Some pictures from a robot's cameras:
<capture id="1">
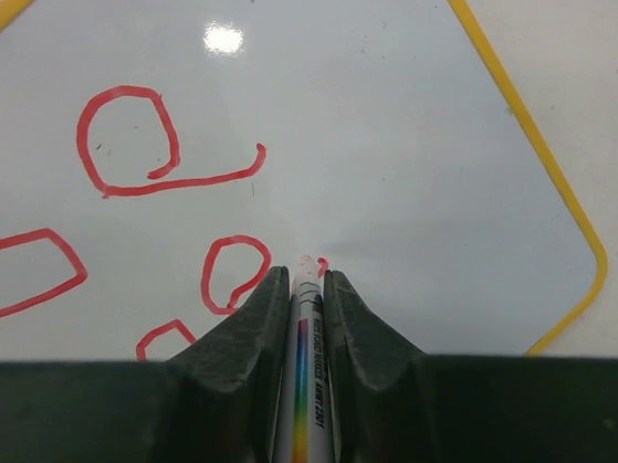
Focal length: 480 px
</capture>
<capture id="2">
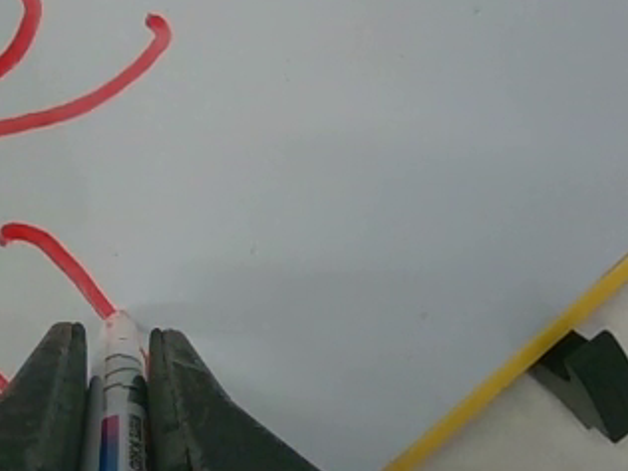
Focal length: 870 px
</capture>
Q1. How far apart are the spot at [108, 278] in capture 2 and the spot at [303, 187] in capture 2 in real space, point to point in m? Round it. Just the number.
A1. 0.05

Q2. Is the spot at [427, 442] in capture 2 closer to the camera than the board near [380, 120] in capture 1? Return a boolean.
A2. false

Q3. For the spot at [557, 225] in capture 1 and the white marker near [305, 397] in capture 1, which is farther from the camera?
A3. spot at [557, 225] in capture 1

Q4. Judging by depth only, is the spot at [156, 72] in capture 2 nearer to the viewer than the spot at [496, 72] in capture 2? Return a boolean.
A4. true

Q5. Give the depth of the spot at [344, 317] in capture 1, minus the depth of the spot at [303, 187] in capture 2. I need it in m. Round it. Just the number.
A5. -0.09

